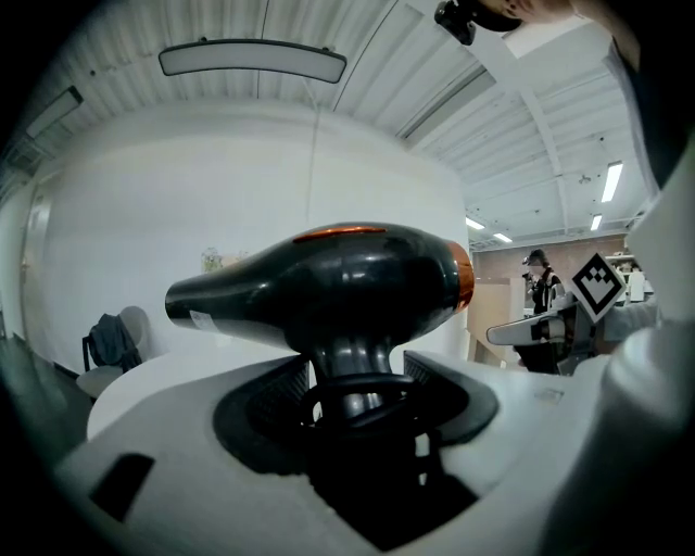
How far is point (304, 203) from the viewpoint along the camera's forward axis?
1063mm

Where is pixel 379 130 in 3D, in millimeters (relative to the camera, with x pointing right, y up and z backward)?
(301, 1505, -1342)

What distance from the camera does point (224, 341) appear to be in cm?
78.7

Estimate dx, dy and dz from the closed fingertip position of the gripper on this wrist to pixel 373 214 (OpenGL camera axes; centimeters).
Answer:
(17.7, 56.2, -116.7)

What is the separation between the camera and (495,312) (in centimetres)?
107.3

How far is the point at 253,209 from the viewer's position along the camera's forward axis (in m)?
0.930

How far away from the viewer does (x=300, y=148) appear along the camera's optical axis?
41.11 inches

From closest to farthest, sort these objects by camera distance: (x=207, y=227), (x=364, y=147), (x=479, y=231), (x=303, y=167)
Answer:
(x=207, y=227) < (x=303, y=167) < (x=364, y=147) < (x=479, y=231)

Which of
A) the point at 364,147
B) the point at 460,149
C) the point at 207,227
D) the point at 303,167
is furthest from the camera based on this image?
the point at 460,149

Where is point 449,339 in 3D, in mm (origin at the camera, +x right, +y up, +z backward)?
(1060, -672, -1545)

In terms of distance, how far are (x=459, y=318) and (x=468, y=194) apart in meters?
2.328

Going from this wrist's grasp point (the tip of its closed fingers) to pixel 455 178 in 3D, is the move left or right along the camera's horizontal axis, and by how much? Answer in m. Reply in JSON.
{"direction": "right", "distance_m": 1.435}

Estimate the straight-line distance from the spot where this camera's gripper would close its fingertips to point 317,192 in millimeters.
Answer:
1217

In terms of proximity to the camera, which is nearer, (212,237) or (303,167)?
(212,237)

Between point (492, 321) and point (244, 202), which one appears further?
point (492, 321)

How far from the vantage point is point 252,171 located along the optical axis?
916 mm

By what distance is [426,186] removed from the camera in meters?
1.555

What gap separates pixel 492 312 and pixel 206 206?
89.42 inches

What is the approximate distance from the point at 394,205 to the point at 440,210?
675 mm

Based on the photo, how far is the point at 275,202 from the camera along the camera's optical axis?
98.5 cm

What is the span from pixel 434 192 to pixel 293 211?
1.540 m

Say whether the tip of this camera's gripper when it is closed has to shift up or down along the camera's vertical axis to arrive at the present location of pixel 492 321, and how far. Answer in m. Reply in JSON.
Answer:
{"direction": "down", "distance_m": 0.330}

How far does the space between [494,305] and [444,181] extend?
5.084 feet

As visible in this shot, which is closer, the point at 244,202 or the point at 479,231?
the point at 244,202

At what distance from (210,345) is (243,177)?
1.108 m

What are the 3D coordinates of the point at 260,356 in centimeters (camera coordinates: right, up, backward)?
(-53.6, -47.6, -84.7)

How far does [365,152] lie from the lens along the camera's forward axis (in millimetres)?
1267
